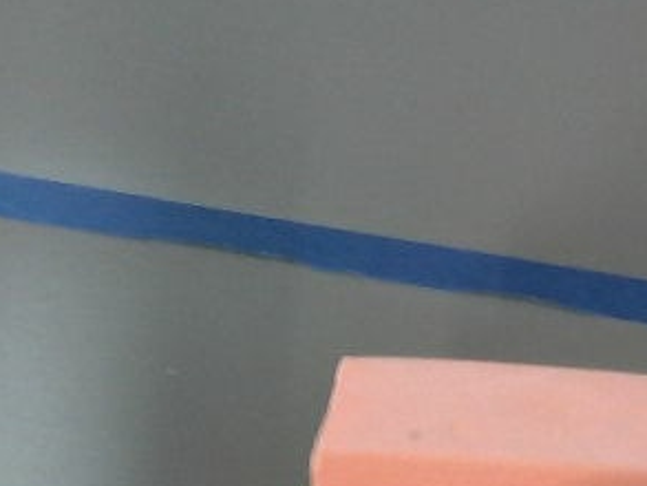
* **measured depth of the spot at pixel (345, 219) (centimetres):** 23.6
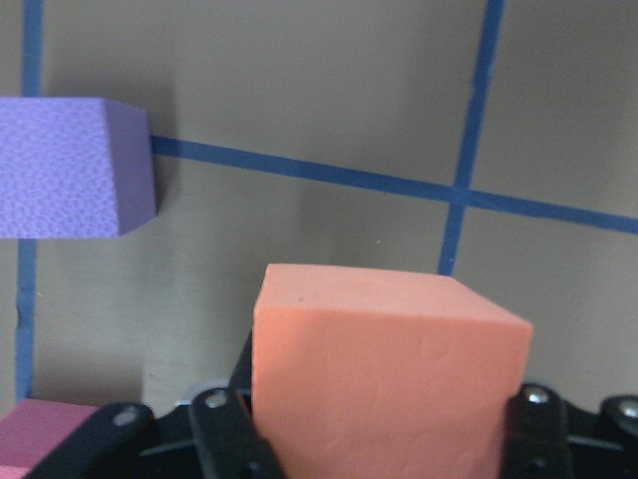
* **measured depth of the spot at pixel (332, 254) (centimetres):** 27.6
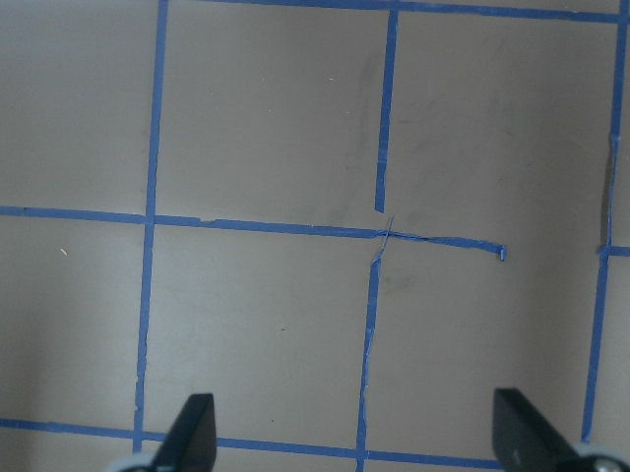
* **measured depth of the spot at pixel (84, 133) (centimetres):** 48.9
